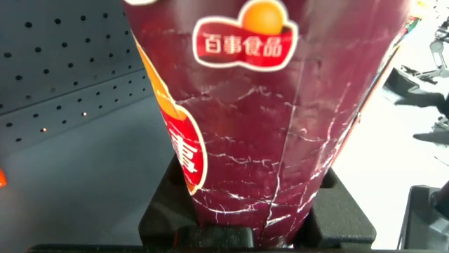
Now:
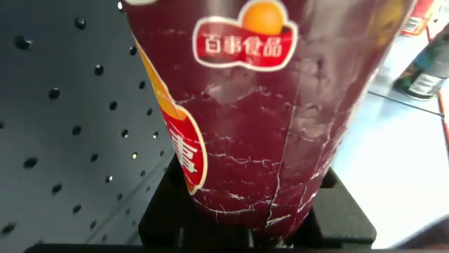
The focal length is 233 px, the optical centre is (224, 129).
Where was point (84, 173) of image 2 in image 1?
[120, 37]
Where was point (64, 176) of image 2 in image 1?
[113, 32]
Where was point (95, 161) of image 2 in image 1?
[126, 35]
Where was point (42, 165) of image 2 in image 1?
[108, 19]
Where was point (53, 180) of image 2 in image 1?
[109, 30]
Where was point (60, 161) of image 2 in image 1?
[114, 23]
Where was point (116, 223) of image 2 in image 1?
[122, 82]
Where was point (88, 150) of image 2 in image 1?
[125, 26]
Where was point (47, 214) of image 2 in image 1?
[100, 46]
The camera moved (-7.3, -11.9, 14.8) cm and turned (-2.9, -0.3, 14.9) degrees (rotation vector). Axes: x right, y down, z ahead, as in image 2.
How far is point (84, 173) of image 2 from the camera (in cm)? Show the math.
In image 1: (120, 37)
Lens distortion: small
Corrected for the turn = (120, 37) rotated by (2.9, 0.3, -14.9) degrees = (98, 54)
Shift in y = 54 − 173 = -119 px
Pixels from centre = 54 − 129 = -75 px
Depth = (focal length × move down − pixels from centre × move ahead) / shift = (233 × (-11.9) − (-75) × 14.8) / (-119) = (-2772.7 − (-1110)) / (-119) = -1662.7 / (-119) = 14.0 cm
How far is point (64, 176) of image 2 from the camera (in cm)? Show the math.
In image 1: (113, 32)
Lens distortion: small
Corrected for the turn = (113, 32) rotated by (2.9, 0.3, -14.9) degrees = (89, 51)
Shift in y = 51 − 176 = -125 px
Pixels from centre = 51 − 129 = -78 px
Depth = (focal length × move down − pixels from centre × move ahead) / shift = (233 × (-11.9) − (-78) × 14.8) / (-125) = (-2772.7 − (-1154.4)) / (-125) = -1618.3 / (-125) = 12.9 cm
